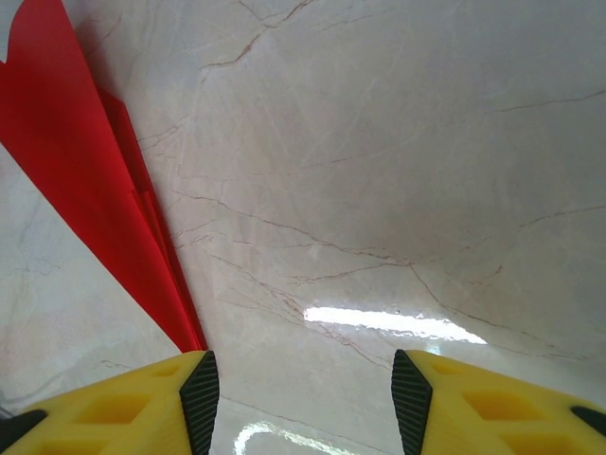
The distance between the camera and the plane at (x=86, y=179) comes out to 18.5 cm.
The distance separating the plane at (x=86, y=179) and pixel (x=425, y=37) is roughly 16.7 cm.
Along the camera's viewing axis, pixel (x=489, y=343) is 10.3 cm out.
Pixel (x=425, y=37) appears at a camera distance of 9.6 cm.
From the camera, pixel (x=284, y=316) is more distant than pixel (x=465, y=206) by 4.3 cm.
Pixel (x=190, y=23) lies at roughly 13.8 cm from the camera.
